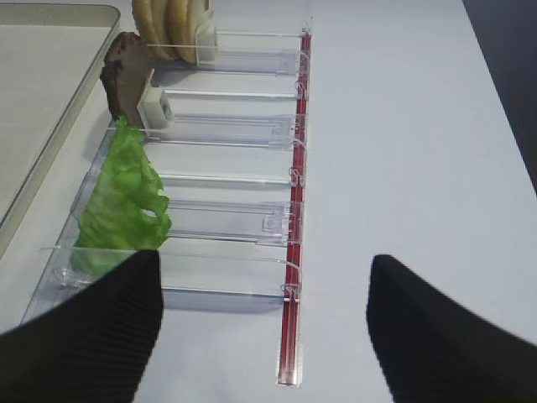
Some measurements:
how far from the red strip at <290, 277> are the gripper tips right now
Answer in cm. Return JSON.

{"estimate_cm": 17.9}

